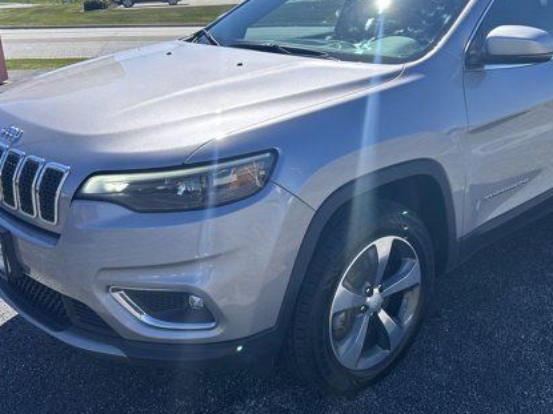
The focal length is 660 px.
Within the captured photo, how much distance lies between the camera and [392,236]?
8.70 ft

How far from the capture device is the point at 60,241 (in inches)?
90.2

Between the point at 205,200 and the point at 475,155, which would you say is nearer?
the point at 205,200

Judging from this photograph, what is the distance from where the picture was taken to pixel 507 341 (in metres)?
3.13

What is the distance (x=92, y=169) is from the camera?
221 centimetres

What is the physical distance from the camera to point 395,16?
10.2 feet

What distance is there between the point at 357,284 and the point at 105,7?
43968 millimetres

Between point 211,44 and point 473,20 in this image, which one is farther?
point 211,44

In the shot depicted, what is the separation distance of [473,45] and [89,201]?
5.83ft

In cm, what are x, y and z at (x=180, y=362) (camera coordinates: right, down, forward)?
(-32, 52, 226)

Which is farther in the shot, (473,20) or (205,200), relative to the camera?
(473,20)

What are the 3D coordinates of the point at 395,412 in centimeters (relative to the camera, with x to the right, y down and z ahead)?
(49, 84, 270)

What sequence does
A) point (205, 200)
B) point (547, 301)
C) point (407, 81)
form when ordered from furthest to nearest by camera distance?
point (547, 301)
point (407, 81)
point (205, 200)

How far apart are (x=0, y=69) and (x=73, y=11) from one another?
33.2 metres

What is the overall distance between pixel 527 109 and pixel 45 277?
225cm

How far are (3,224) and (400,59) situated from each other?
68.4 inches

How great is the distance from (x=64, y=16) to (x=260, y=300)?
37.3 meters

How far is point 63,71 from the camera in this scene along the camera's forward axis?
348 cm

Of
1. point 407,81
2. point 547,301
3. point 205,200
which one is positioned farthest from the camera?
point 547,301

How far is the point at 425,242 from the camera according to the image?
280 cm

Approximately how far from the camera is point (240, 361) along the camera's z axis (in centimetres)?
231

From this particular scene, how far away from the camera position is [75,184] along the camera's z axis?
2229 millimetres

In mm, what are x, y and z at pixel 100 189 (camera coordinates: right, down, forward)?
(-573, -59, 2200)
